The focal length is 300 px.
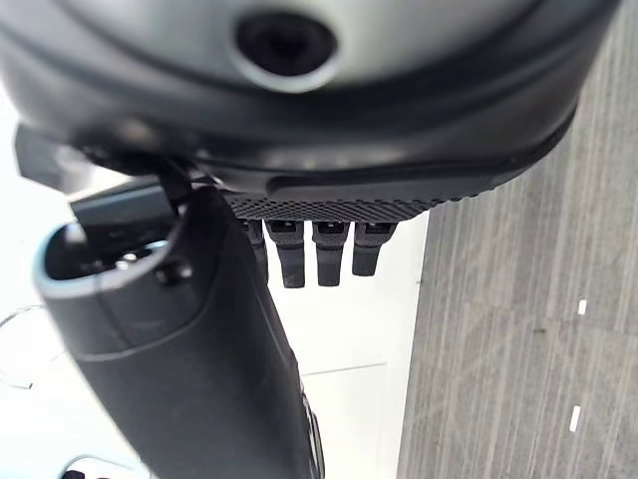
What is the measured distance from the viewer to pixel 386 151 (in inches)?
2.26

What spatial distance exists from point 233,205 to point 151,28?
0.163 ft

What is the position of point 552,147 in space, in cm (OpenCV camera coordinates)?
(5.1, -2.2, 6.5)

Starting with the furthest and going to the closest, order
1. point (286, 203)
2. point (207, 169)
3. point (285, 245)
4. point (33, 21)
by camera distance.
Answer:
point (285, 245) → point (286, 203) → point (207, 169) → point (33, 21)

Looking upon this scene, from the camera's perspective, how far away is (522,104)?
0.05 meters

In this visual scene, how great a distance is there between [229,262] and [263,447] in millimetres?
45

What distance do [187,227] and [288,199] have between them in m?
0.03

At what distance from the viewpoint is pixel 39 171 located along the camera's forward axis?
56mm

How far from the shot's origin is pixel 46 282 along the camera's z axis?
47 millimetres

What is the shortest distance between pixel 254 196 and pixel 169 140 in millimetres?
31

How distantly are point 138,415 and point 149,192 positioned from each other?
4.1 centimetres

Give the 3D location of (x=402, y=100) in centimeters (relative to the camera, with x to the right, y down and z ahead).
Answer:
(1.4, -2.5, 5.0)

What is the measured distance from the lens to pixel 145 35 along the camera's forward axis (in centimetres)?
4.0

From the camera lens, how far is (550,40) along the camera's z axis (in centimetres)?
4.3

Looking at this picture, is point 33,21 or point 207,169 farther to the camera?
point 207,169

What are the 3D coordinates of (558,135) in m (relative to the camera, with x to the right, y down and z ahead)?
(0.051, -0.024, 0.063)

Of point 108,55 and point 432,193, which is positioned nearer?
point 108,55

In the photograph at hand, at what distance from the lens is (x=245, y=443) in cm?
6.7

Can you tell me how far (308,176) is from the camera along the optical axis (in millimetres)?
62

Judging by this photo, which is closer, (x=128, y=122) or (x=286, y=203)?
(x=128, y=122)

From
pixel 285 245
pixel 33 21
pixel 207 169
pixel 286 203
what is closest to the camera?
pixel 33 21

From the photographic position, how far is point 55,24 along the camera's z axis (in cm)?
3.8

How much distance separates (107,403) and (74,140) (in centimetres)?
4.8
